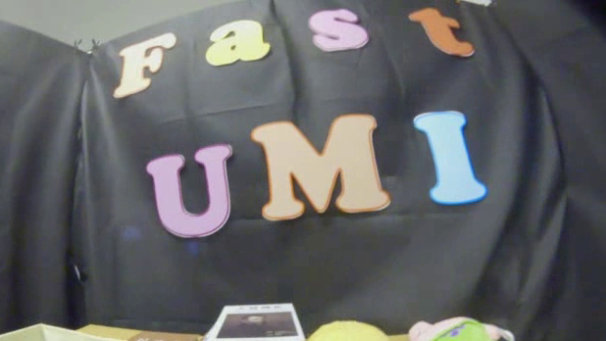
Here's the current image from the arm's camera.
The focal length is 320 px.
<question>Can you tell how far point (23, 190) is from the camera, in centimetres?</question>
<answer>75.1 cm.</answer>
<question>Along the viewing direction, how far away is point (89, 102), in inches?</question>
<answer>44.2 in.</answer>
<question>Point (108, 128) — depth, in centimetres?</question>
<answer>106.9 cm.</answer>
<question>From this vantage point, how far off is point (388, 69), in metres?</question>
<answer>1.019 m.</answer>
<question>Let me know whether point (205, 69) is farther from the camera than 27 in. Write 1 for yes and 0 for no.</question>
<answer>1</answer>
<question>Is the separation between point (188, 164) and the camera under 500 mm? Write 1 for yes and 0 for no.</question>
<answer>0</answer>
